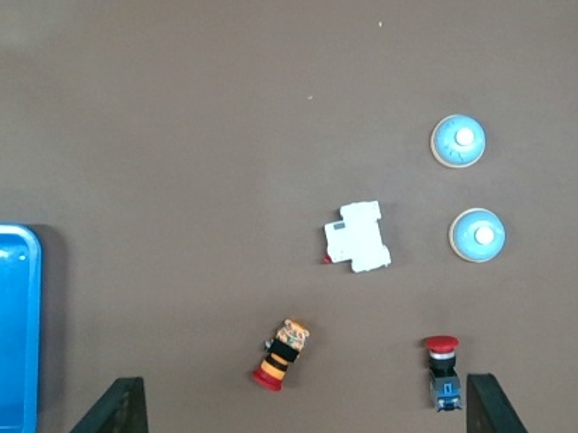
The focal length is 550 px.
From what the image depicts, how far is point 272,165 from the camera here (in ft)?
2.181

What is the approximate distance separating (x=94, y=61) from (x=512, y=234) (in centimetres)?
55.5

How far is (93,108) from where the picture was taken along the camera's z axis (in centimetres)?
68.7

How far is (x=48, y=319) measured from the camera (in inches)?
26.86

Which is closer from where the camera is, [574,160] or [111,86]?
[574,160]

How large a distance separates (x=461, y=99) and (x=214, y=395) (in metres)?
0.464

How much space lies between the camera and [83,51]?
690mm

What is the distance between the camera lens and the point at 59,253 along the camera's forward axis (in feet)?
2.243

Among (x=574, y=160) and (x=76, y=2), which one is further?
(x=76, y=2)

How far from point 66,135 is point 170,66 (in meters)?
0.152

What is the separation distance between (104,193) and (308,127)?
260 mm

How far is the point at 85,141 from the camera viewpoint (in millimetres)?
686

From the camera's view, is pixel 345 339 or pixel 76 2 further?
pixel 76 2

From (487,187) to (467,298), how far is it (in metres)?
0.136

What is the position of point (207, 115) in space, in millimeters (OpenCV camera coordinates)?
(-99, -124, 674)

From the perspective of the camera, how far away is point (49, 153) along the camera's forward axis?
0.689 meters

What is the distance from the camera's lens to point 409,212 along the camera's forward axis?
649 mm

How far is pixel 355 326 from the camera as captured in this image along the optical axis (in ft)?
2.130

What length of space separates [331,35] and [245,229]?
10.29 inches

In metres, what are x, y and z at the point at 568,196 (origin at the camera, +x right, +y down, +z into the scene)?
(0.340, -0.024, 0.630)

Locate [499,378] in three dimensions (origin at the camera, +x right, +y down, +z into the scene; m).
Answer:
(0.250, 0.192, 0.632)
